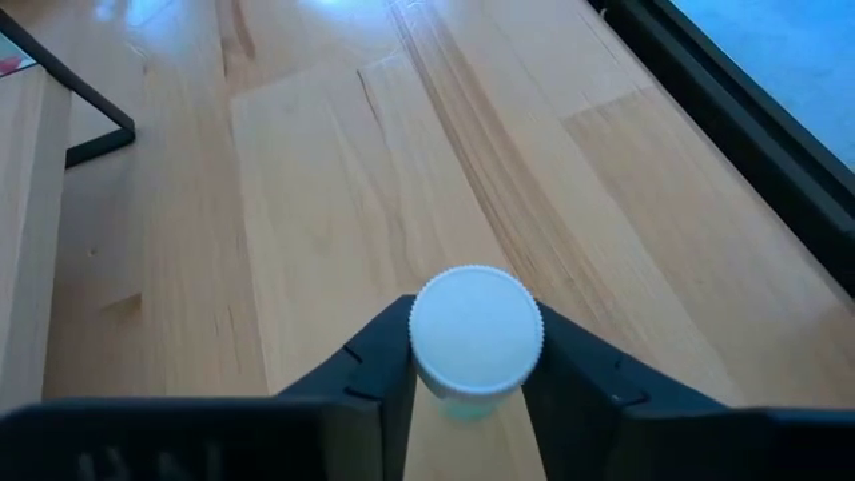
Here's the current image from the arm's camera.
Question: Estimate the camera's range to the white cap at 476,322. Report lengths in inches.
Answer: 3.3 in

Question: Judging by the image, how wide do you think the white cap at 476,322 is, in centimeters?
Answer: 2.5 cm

